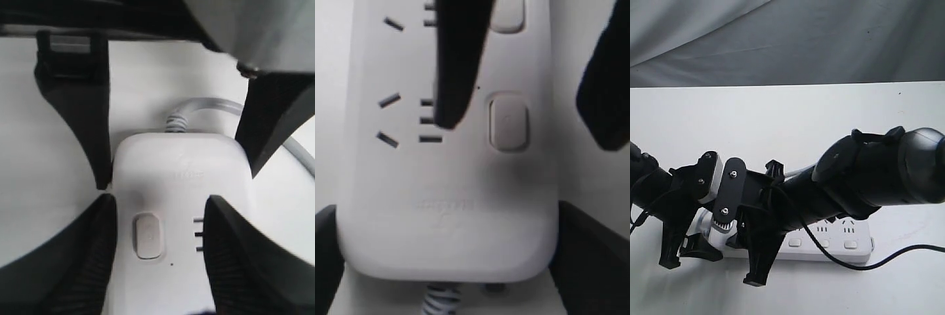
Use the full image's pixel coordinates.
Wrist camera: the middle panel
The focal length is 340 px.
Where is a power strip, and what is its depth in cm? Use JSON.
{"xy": [444, 201], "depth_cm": 10.5}
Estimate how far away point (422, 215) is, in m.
0.104
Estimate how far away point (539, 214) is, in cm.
10.4
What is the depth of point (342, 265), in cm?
8.3
